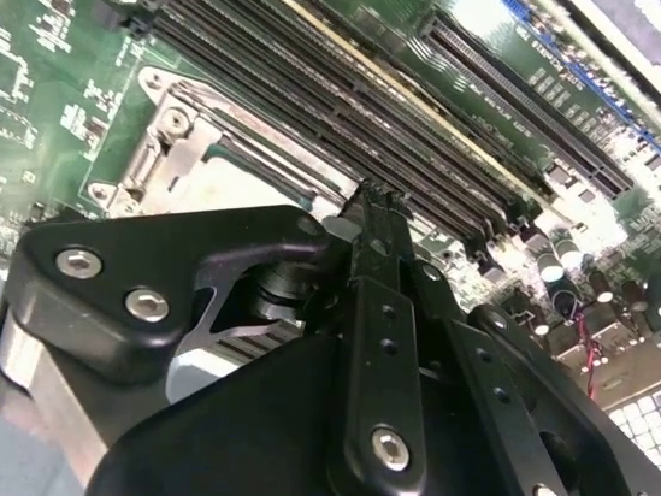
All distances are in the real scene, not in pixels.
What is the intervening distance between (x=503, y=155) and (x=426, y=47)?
0.05m

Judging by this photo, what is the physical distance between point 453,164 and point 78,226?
0.12m

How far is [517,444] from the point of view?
7.2 cm

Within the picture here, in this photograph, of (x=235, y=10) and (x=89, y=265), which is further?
(x=235, y=10)

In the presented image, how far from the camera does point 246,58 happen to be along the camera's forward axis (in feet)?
0.48

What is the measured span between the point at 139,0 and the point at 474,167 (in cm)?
11.4

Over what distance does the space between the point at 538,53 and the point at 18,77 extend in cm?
16.9

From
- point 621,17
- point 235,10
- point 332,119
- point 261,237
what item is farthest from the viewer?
point 332,119

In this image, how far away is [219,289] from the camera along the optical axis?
0.09 meters

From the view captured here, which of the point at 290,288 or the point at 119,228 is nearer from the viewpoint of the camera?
the point at 119,228

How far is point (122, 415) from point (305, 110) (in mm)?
115

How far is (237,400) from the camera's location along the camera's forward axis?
0.222 feet

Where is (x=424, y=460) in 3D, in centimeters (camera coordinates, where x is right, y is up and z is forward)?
(1.3, -2.8, 6.4)

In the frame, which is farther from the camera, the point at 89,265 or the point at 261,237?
the point at 261,237

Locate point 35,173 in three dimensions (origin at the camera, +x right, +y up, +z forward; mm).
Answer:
(-114, 29, 185)

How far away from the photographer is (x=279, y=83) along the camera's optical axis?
0.497ft

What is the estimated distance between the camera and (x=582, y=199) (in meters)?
0.17

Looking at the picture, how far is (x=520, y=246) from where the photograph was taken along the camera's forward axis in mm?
167

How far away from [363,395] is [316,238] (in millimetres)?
47

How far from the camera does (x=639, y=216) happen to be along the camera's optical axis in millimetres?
173

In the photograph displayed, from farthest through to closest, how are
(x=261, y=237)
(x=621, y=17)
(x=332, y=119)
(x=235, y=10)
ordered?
1. (x=332, y=119)
2. (x=235, y=10)
3. (x=261, y=237)
4. (x=621, y=17)

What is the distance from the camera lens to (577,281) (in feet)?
0.64

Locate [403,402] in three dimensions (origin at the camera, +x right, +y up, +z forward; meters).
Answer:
(0.011, -0.023, 0.072)
